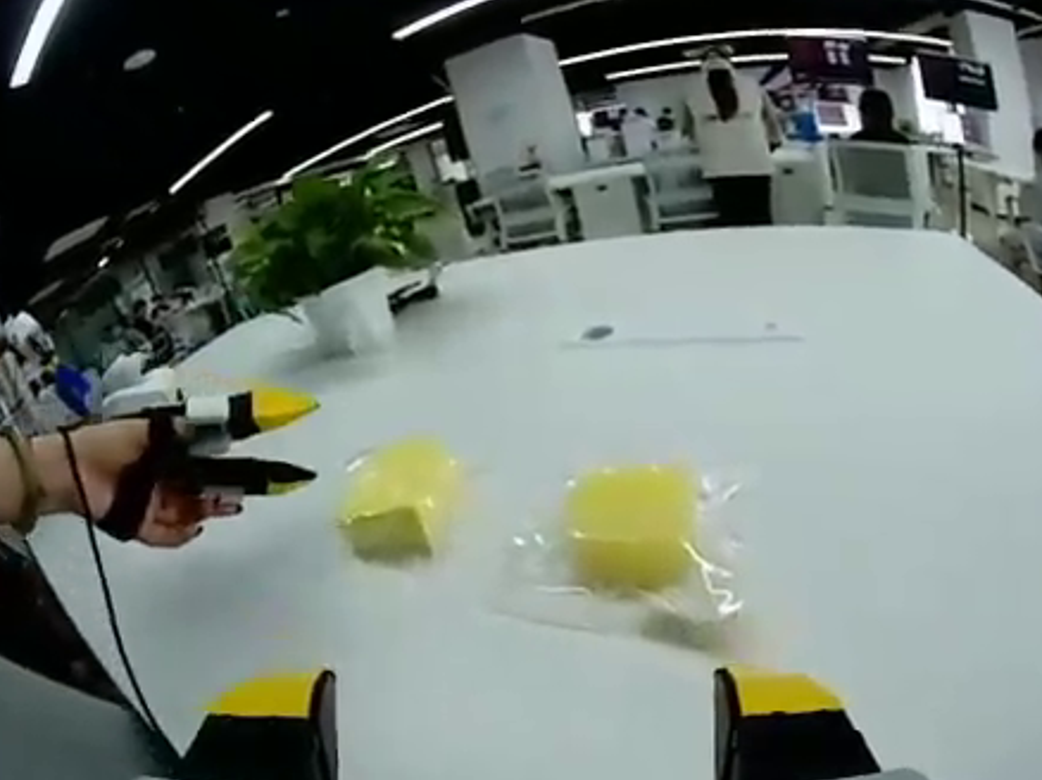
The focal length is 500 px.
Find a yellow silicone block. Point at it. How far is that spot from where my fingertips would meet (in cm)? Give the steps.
Where the fingertips would meet: pixel (565, 661), depth ≈ 12.8 cm
Yellow silicone block: pixel (629, 517), depth ≈ 27.9 cm
Ahead = object depth - fingertip depth = 27.9 - 12.8 = 15.1 cm
Right of the fingertips ≈ 4.8 cm
Down from the fingertips ≈ -2.1 cm
Distance = √(ahead² + right² + down²) = √(15.1² + 4.8² + (-2.1)²) = 16.0 cm
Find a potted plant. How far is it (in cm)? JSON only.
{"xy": [327, 248], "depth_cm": 68.8}
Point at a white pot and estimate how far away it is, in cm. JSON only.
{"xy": [348, 319], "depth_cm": 79.2}
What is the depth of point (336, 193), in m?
0.688
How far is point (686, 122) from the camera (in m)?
2.286
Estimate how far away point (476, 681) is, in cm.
25.8
